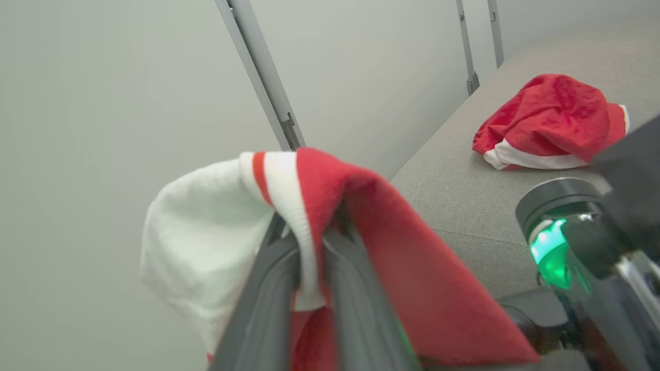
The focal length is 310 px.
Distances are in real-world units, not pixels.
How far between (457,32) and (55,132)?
1.482m

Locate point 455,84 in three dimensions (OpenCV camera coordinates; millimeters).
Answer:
(566, -456, 1390)

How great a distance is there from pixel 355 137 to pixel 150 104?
1.844 ft

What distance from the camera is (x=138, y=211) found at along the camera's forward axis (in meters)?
0.523

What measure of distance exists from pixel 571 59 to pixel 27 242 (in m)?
1.146

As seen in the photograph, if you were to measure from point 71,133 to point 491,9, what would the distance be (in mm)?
1599

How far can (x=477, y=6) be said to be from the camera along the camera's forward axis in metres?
1.357

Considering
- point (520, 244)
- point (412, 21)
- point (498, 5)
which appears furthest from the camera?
point (498, 5)

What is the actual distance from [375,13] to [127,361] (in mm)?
1064

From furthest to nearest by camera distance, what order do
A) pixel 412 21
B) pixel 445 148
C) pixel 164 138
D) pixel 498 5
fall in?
pixel 498 5
pixel 412 21
pixel 445 148
pixel 164 138

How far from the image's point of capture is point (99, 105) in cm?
46.8

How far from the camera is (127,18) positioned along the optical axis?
48.3 cm

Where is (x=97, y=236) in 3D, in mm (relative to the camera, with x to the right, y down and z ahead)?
(-375, 84, 483)

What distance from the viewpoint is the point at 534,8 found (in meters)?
1.234

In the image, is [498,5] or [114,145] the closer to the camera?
[114,145]

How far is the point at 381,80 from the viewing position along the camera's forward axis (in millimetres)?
990

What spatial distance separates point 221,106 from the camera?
618 millimetres

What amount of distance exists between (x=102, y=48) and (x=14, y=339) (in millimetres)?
455

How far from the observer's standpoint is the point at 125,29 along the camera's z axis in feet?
1.584

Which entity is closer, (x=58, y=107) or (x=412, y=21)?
(x=58, y=107)

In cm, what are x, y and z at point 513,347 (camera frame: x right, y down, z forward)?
(6.2, 5.5, 10.6)

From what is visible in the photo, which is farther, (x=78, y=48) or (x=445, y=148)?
(x=445, y=148)

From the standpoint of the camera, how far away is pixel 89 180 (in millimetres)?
468
